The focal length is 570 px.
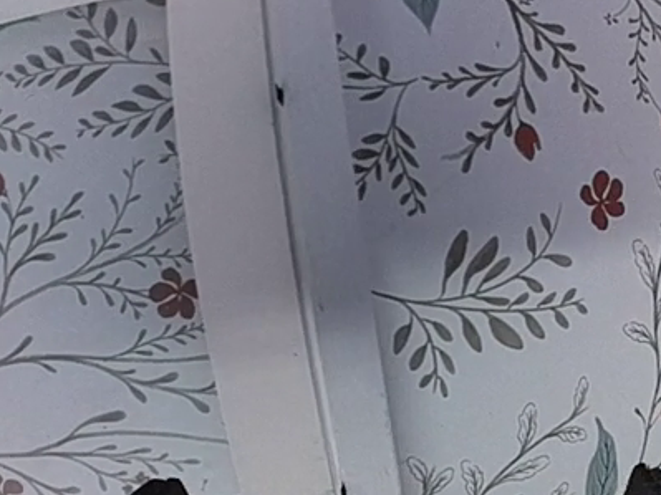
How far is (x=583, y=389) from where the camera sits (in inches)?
6.33

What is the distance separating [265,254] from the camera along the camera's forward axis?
14.9 cm

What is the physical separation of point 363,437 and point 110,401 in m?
0.072

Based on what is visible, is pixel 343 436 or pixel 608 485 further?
pixel 608 485

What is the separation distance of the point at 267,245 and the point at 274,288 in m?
0.012

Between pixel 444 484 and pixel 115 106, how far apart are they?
14.4 cm

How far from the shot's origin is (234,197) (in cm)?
14.8

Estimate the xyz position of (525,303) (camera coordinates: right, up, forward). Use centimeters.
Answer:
(5.7, -1.7, 15.7)

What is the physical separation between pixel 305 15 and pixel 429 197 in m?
0.059

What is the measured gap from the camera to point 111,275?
14.7cm

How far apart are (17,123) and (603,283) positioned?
18.0 cm

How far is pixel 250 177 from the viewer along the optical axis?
5.84 inches

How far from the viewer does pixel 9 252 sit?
0.472 ft

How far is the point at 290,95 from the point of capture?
13.4 cm

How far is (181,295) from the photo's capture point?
0.488 ft

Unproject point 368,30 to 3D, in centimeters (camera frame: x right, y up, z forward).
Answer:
(1.0, 6.0, 14.8)

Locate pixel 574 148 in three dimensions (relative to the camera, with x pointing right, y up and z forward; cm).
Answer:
(7.2, 3.0, 15.5)

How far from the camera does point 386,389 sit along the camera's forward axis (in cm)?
15.5

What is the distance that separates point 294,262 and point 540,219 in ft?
0.236
